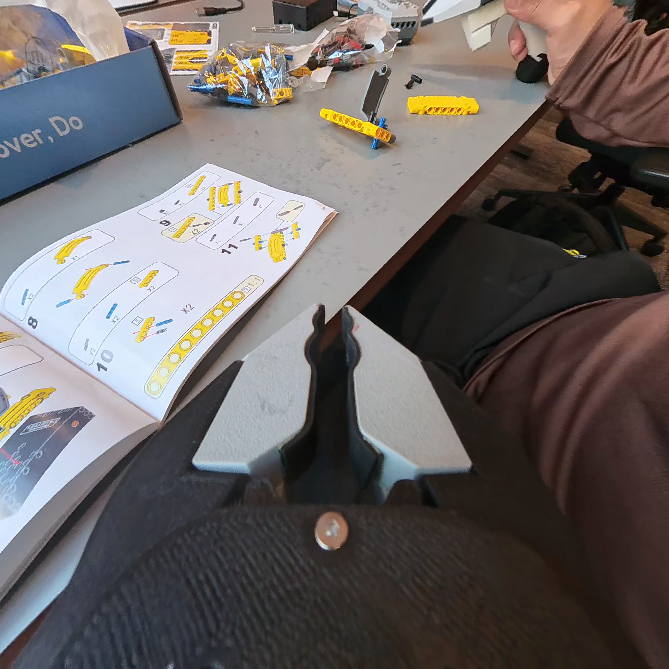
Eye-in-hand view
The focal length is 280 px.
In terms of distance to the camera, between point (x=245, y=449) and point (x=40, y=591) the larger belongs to point (x=40, y=591).
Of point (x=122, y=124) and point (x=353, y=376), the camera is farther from point (x=122, y=124).
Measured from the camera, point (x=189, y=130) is 27.2 centimeters away.
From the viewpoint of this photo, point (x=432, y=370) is 9.1 centimeters away.
